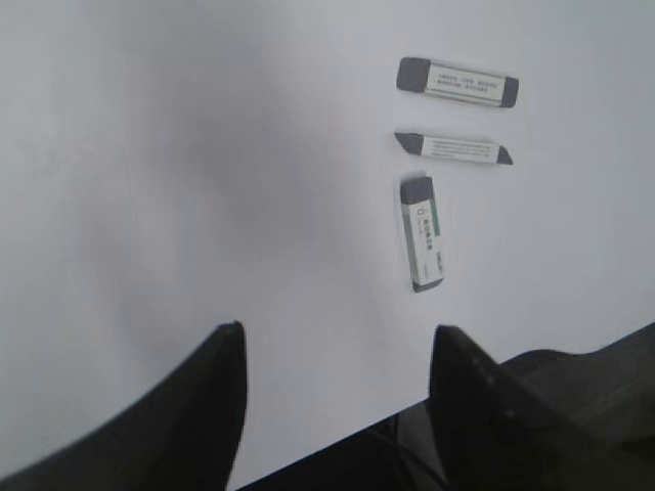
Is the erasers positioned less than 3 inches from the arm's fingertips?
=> No
